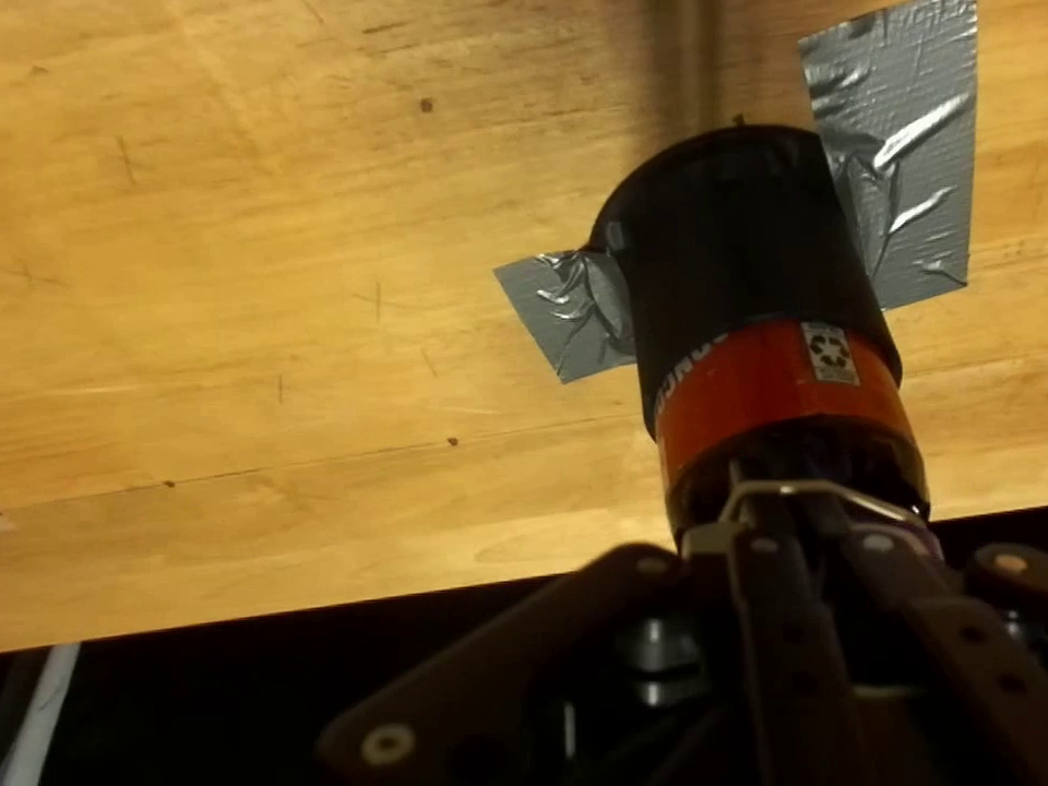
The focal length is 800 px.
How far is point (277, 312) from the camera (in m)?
0.29
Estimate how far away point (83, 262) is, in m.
0.27
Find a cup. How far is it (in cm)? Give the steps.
Location: (766, 329)
Edges: (640, 382), (878, 306)
Span in pixels = √((878 − 640)² + (382 − 306)²) = 250 px
Actual span ≈ 7.1 cm
Depth = focal length × actual span / span in pixels = 800 × 7.1 / 250 = 22.7 cm
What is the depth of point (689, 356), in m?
0.22
